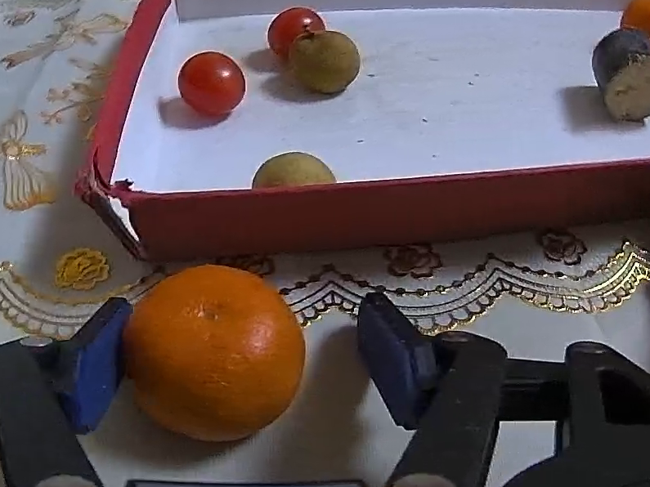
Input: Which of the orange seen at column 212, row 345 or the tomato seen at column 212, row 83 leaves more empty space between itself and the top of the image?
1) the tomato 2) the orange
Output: 2) the orange
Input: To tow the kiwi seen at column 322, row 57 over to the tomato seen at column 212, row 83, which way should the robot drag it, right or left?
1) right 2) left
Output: 2) left
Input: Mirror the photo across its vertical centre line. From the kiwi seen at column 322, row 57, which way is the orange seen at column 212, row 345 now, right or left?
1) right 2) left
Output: 1) right
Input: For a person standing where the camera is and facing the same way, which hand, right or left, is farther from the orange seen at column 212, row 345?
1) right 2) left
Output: 1) right
